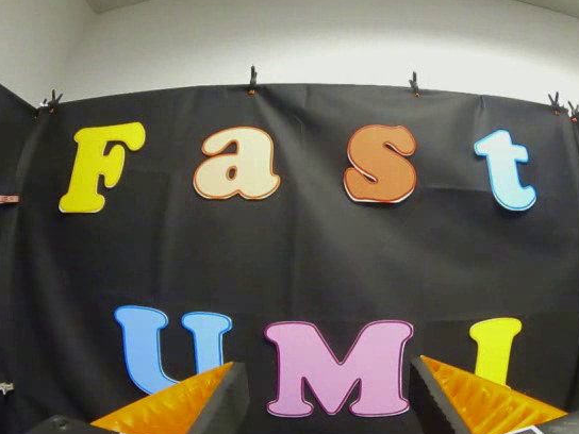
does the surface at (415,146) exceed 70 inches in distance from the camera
nope
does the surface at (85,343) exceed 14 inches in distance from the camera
yep
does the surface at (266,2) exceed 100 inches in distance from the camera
nope
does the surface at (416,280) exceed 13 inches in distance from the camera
yep
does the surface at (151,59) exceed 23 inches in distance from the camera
yep
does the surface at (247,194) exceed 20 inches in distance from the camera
yep
